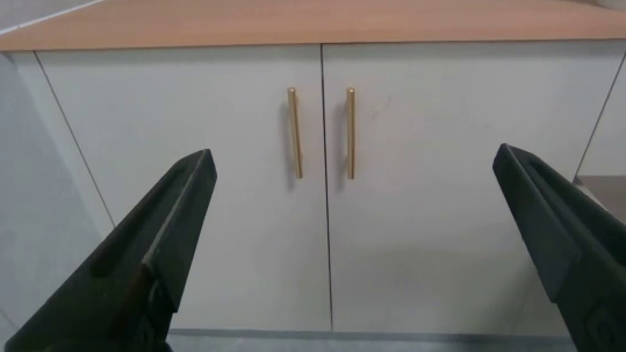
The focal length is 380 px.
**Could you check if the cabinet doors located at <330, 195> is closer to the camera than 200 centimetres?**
Yep

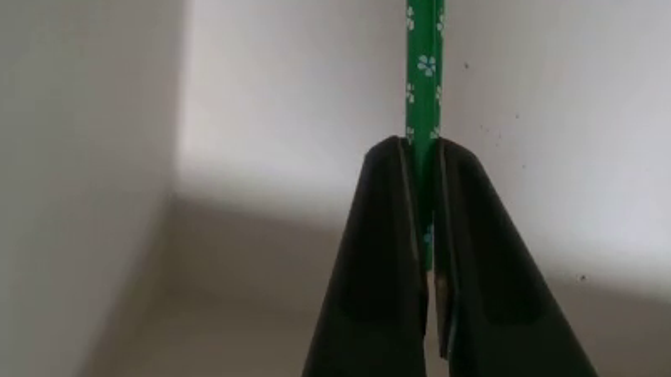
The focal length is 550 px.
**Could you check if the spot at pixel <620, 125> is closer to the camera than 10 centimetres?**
Nope

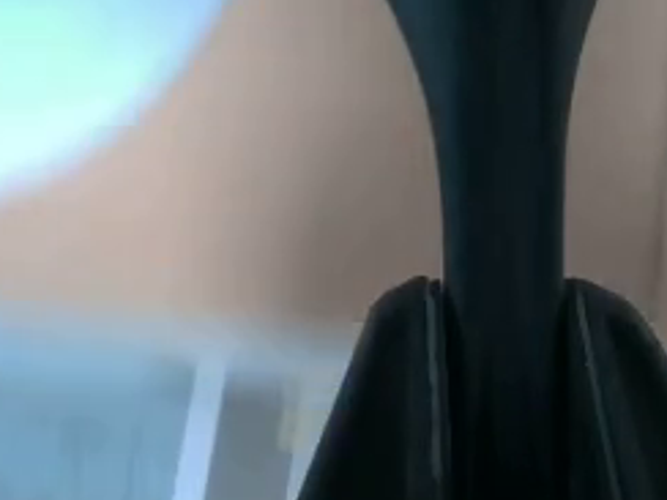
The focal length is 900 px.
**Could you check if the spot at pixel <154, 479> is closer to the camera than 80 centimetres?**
Nope

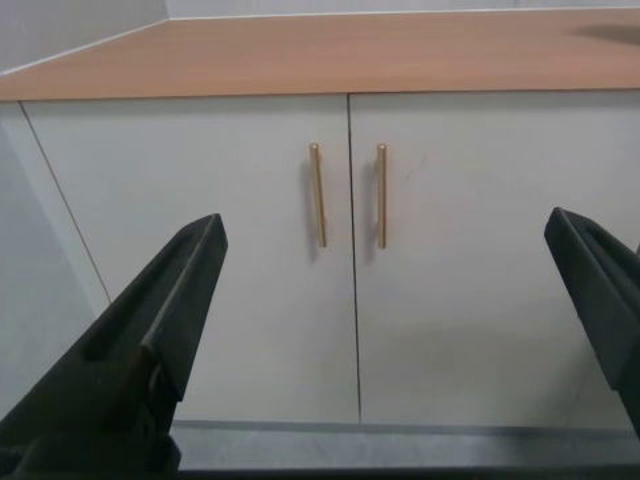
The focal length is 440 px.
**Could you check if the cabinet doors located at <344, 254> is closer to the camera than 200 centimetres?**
Yep

